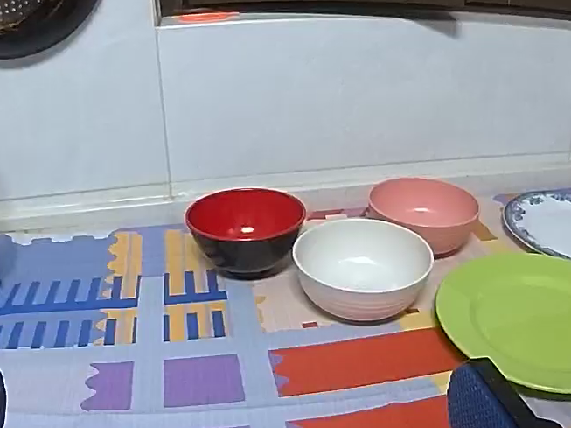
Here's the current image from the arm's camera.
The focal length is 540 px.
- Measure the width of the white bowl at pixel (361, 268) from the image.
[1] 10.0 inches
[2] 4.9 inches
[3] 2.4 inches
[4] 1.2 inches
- [2] 4.9 inches
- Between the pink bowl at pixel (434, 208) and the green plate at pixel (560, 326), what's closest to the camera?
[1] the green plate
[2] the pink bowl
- [1] the green plate
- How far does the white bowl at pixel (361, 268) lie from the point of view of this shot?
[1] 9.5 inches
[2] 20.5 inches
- [2] 20.5 inches
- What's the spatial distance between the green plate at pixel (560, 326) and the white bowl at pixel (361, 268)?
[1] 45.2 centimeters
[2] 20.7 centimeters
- [2] 20.7 centimeters
